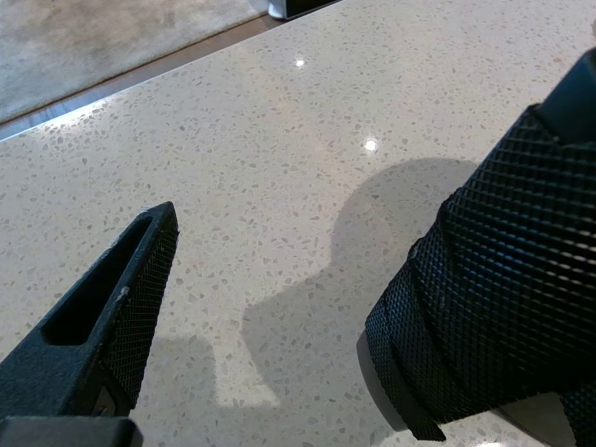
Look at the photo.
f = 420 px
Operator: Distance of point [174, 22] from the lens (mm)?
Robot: 1559 millimeters.
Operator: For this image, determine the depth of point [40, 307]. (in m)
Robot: 0.209 meters.
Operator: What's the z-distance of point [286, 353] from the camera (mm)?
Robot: 200 millimeters.
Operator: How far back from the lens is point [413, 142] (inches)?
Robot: 10.2 inches.
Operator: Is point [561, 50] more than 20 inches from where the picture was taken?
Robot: No.
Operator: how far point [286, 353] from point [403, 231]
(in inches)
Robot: 3.6 inches.
